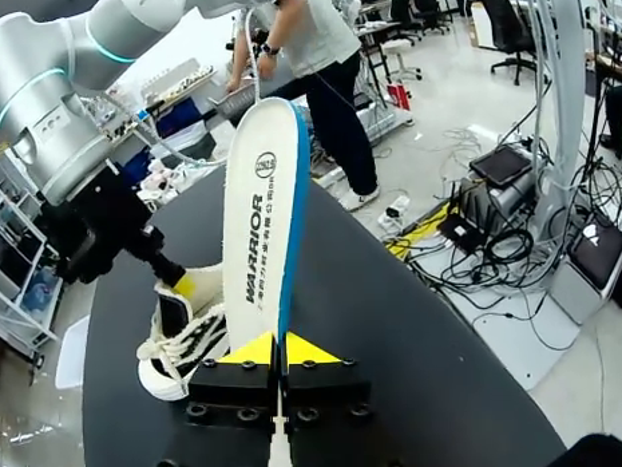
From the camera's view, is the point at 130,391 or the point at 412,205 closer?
the point at 130,391

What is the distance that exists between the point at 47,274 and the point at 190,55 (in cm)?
378.9

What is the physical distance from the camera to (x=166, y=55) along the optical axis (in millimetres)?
3360

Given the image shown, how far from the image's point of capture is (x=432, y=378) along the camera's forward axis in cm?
26.7

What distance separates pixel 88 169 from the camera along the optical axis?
0.677ft

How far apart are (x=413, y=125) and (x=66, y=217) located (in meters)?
3.561

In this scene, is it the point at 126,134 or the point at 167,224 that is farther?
the point at 126,134

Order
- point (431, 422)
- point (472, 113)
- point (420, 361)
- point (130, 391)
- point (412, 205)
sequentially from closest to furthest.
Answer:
point (431, 422)
point (420, 361)
point (130, 391)
point (412, 205)
point (472, 113)

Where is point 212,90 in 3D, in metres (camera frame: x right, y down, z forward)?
(-1.510, -2.275, 3.862)

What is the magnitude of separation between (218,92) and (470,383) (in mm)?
4682

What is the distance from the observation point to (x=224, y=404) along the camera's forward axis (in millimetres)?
71

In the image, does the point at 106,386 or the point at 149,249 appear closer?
the point at 149,249

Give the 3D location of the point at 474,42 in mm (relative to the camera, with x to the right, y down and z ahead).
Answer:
(2416, -2678, 2838)

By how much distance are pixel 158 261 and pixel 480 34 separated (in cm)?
433.8

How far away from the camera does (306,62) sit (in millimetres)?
1061

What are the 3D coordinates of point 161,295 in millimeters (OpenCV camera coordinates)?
(-178, 75, 300)

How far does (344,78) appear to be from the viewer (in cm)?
114.6

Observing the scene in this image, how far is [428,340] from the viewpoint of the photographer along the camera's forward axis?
0.979 feet

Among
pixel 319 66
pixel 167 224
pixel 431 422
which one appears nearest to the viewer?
pixel 431 422

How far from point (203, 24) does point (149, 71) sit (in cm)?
115.5

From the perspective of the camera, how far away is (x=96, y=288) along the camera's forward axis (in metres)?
0.667

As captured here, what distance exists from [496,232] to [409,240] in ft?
1.384

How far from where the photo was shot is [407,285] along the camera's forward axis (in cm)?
35.9
